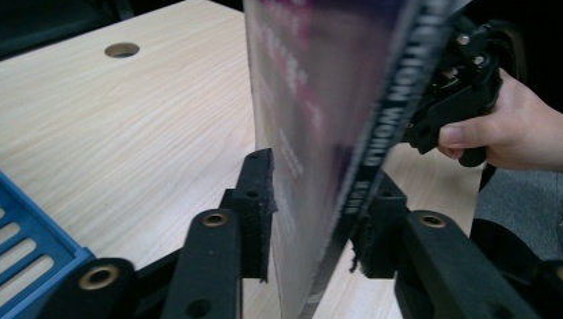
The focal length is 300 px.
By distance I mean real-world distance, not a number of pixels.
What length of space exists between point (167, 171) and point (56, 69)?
25.8 cm

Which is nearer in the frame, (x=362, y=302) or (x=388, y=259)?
(x=388, y=259)

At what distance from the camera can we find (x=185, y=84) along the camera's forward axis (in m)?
0.404

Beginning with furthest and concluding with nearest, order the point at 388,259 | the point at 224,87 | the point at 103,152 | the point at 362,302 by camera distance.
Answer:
the point at 224,87 → the point at 103,152 → the point at 362,302 → the point at 388,259

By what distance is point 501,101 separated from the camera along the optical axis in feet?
0.749

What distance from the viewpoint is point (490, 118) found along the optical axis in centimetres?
21.5

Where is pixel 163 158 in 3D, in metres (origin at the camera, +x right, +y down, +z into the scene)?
(-0.125, -0.001, 0.312)

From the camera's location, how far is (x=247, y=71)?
0.442 meters

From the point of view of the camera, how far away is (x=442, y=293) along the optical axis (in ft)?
0.178

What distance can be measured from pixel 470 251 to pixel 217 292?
0.052 m

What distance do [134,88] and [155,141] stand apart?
0.110 meters

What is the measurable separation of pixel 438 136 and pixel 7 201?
36.5cm

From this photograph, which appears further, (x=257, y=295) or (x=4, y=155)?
(x=4, y=155)

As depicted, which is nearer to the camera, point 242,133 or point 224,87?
point 242,133

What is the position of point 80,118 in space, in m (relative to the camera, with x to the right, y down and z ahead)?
(-0.234, -0.047, 0.341)

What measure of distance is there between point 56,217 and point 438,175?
385 mm

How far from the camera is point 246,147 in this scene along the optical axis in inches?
13.15

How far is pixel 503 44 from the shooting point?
0.211 m

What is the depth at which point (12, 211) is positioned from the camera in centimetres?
25.1

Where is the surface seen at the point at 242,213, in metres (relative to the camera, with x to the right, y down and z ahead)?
(-0.010, 0.014, 0.078)

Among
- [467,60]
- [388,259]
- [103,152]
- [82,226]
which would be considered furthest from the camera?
[103,152]

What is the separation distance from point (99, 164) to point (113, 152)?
1.9cm

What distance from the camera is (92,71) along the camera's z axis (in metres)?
0.408
